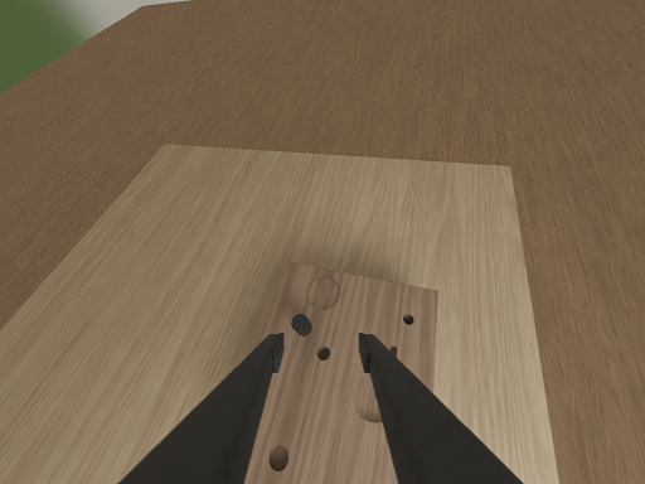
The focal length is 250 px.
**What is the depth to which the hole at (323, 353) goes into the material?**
12mm.

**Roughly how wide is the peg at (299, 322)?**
16mm.

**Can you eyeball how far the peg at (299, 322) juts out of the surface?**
20mm.

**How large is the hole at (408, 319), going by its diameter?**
10mm.

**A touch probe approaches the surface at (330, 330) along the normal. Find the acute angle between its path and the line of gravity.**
0°.

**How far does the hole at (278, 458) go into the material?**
10mm.

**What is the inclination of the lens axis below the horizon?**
57°.

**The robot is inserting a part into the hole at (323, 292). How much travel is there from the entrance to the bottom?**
4mm.

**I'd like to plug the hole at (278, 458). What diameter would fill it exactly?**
16mm.

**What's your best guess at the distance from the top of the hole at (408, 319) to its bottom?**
14mm.

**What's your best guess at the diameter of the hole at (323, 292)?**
36mm.

